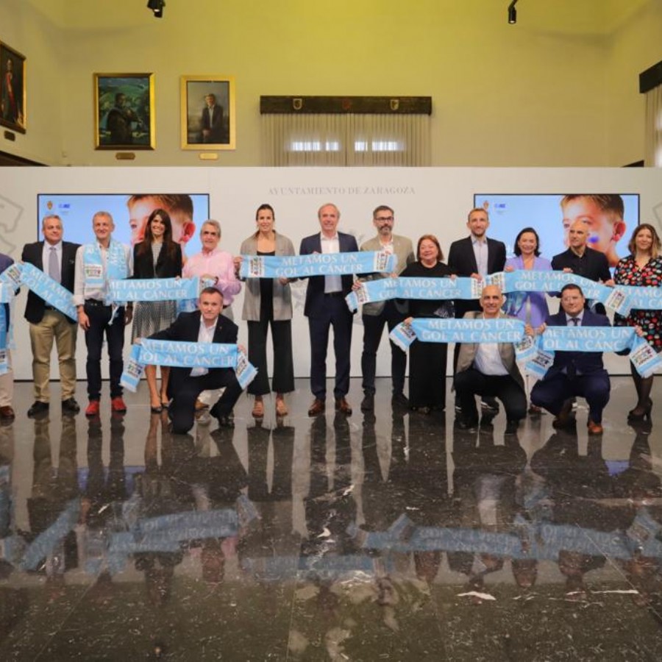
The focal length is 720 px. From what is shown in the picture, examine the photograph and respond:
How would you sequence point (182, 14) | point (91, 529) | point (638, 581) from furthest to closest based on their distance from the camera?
1. point (182, 14)
2. point (91, 529)
3. point (638, 581)

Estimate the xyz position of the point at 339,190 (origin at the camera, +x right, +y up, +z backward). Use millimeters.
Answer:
(99, 1648, -8375)

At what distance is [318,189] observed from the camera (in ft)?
27.5

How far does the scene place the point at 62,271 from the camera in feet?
19.9

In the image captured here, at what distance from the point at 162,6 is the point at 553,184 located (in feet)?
23.7

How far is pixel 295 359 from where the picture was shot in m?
8.48

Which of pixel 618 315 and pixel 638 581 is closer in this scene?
pixel 638 581

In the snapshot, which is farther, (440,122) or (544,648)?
(440,122)

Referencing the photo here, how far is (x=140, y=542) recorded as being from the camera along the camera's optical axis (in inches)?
123

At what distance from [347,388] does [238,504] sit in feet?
8.37

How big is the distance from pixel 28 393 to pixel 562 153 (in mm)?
10994

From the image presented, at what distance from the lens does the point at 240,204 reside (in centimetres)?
835

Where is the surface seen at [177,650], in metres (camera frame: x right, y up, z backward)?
(-0.48, -1.00, -2.24)

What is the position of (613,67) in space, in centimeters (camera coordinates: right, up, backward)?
(533, 498, -1352)

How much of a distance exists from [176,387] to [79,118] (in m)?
9.98

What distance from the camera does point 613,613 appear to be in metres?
2.47

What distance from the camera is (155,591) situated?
2.64m

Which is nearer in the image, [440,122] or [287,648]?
[287,648]

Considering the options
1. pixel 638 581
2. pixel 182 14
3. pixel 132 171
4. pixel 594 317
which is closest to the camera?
pixel 638 581

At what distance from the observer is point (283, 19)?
13.8 m

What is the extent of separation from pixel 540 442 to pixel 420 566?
7.98 feet

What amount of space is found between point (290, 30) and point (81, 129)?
14.6ft

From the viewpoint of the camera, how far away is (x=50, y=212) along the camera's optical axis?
27.1 feet
